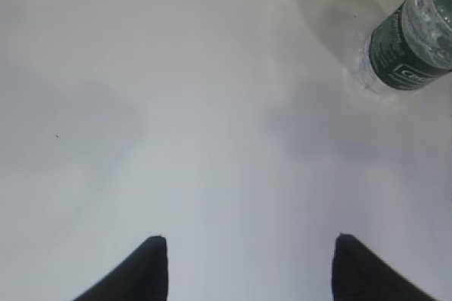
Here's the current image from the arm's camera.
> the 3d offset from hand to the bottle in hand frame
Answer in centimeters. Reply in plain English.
In the tool frame, the bottle is offset from the fingertips by 11 centimetres to the right, 6 centimetres up and 14 centimetres forward.
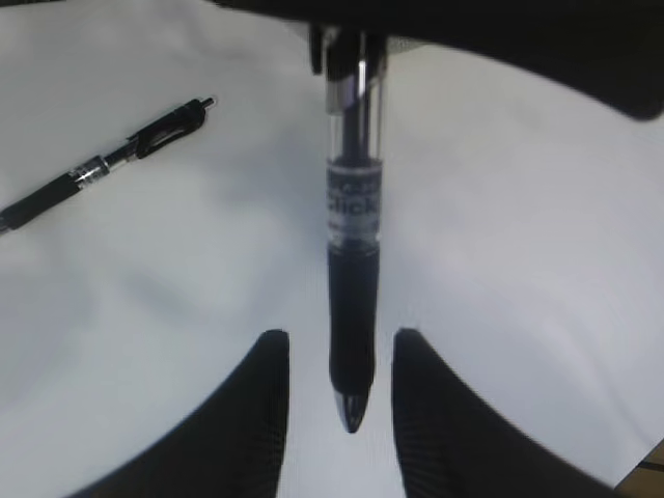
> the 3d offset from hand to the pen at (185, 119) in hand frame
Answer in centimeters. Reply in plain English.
In the tool frame, the pen at (185, 119) is offset from the fingertips by 9 centimetres to the left, 3 centimetres up and 20 centimetres forward.
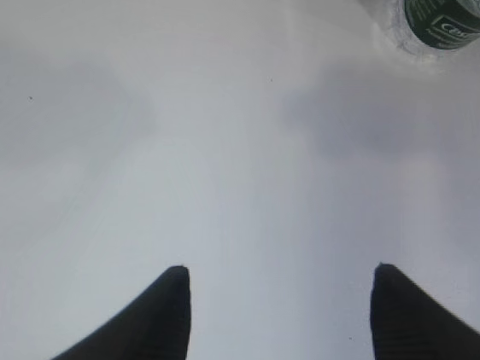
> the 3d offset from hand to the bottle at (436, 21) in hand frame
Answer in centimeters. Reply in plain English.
In the tool frame, the bottle at (436, 21) is offset from the fingertips by 10 centimetres to the right, 7 centimetres up and 18 centimetres forward.
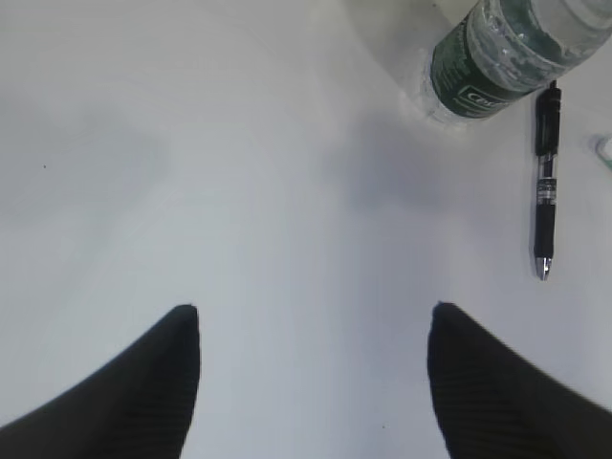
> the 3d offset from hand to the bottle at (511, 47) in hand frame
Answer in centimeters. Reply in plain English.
In the tool frame, the bottle at (511, 47) is offset from the fingertips by 10 centimetres to the right, 7 centimetres up and 15 centimetres forward.
